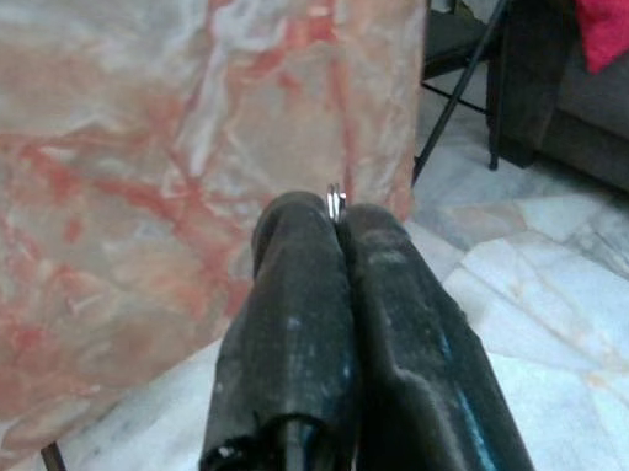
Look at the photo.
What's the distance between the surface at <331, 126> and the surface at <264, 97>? 122 mm
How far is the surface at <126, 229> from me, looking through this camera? 517 mm
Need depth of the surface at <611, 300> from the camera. 1059 mm
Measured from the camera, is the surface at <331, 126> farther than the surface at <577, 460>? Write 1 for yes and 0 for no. 0
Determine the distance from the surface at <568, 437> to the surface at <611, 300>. 354 mm
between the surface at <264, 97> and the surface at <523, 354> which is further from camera the surface at <523, 354>
